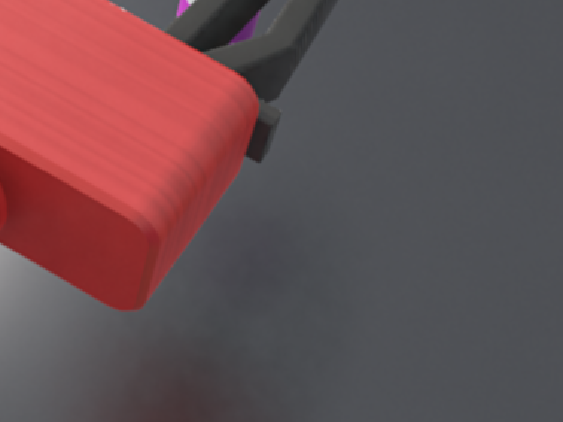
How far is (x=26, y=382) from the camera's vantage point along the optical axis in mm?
696

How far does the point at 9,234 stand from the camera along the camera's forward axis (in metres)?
0.346

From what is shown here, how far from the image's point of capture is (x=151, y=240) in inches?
12.53

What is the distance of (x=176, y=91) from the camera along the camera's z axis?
335 mm

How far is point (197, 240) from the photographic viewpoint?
0.715 metres
